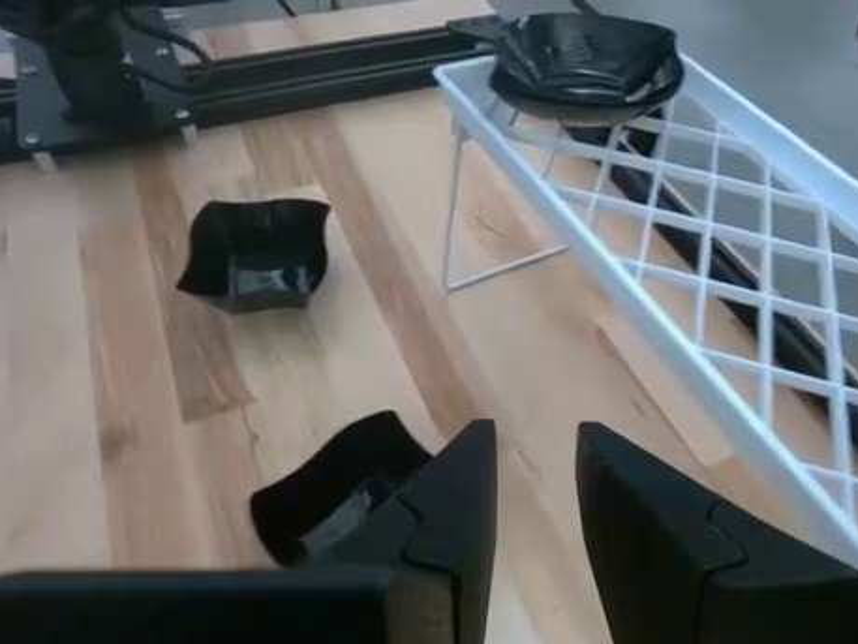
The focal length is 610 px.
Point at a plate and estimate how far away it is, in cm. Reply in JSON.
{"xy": [338, 492], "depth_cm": 30.7}
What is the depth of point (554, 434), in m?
0.350
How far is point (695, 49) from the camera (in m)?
2.406
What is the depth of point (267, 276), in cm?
39.0
